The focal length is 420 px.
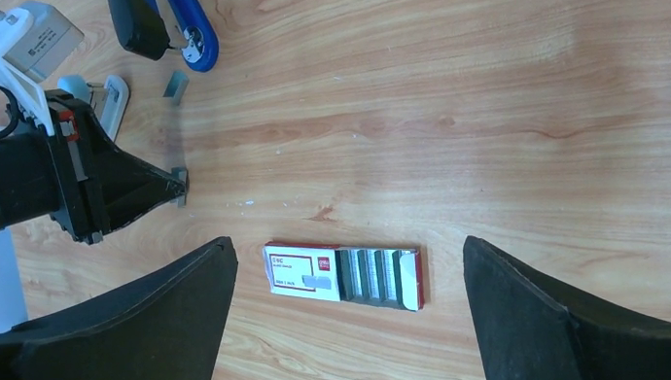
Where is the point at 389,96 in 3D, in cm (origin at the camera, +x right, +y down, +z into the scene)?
(3.4, -5.8, 26.1)

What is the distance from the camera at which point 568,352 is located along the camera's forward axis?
7.4 centimetres

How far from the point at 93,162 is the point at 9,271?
22.12 inches

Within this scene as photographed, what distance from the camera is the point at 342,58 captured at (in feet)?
0.902

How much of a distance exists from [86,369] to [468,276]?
112 millimetres

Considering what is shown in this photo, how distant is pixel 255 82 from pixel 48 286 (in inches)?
19.56

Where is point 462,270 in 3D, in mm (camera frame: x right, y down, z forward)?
(78, 49, 251)

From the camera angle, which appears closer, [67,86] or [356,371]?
[356,371]

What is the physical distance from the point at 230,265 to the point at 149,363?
0.190 feet

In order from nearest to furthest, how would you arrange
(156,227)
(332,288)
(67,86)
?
(332,288) < (67,86) < (156,227)

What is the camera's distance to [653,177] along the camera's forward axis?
0.626 ft

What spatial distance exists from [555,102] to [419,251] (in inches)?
4.59

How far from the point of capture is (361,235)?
0.946 feet

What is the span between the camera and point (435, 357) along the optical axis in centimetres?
27.0

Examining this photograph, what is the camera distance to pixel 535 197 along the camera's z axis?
0.727 feet

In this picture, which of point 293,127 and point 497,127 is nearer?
point 497,127

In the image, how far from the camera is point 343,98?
280 mm

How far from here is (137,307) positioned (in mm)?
85

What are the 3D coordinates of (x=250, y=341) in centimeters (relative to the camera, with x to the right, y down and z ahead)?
(-7.5, 13.5, 37.1)

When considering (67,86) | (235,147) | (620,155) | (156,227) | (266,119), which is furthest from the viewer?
(156,227)

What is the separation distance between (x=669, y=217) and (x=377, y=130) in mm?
161

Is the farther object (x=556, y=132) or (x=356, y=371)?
(x=356, y=371)

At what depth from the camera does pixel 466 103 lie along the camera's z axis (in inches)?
9.24
